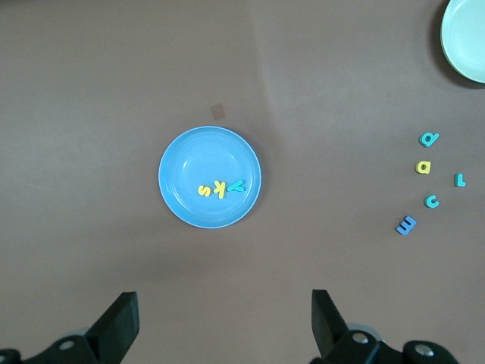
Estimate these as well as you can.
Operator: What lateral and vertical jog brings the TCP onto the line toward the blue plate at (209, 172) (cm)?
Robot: Left: 6.1 centimeters / up: 5.0 centimeters
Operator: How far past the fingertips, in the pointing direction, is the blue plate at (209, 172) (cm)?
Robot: 42.8 centimeters
